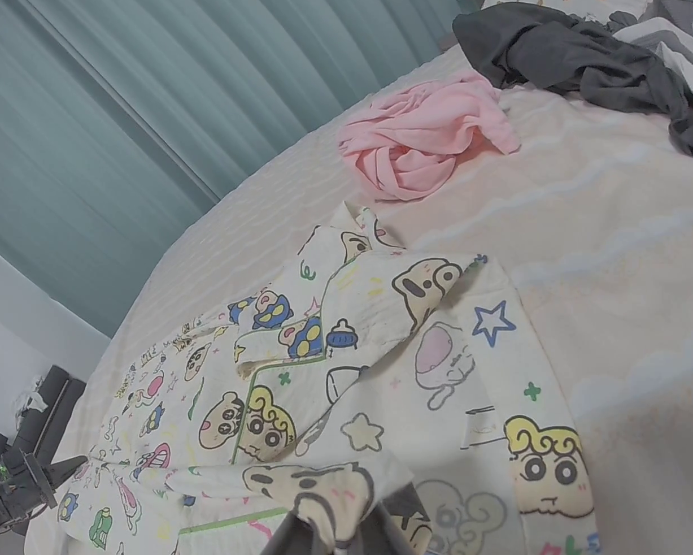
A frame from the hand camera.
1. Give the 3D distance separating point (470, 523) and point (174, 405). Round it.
Around 13 inches.
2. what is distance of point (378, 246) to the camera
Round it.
Around 8 inches.
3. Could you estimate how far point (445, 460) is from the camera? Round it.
Around 4 inches.
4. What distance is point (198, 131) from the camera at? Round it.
Around 50 inches.
